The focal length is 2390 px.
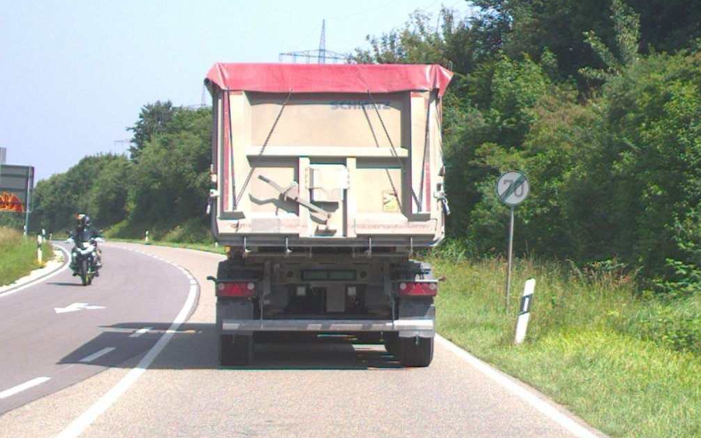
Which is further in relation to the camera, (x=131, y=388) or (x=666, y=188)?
(x=666, y=188)

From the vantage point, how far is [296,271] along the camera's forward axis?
26054mm

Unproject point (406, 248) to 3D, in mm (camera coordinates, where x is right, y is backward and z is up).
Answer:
(588, -25347, -311)

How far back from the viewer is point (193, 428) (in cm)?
1894

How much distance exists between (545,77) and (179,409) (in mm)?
59729

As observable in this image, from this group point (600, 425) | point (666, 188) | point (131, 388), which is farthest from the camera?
point (666, 188)

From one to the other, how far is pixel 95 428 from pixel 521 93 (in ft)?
199

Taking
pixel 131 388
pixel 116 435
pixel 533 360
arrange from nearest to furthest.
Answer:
1. pixel 116 435
2. pixel 131 388
3. pixel 533 360

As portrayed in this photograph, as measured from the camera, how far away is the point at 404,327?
26.2 meters

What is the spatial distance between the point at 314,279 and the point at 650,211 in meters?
22.8

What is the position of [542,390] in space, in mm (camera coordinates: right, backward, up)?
(1906, -23712, -1698)

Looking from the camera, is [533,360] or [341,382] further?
[533,360]

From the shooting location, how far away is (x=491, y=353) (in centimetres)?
3085

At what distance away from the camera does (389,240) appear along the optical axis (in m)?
25.3

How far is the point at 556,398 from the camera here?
22.6m

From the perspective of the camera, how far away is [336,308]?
28.2m

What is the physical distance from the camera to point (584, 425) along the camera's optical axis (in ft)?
63.6

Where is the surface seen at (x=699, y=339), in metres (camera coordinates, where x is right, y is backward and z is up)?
(3.76, -25.62, -1.28)

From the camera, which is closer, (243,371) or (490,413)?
(490,413)

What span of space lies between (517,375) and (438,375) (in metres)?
0.87

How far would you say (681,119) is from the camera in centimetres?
4670

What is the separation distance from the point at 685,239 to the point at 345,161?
59.5 ft

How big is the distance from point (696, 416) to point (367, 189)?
715 cm
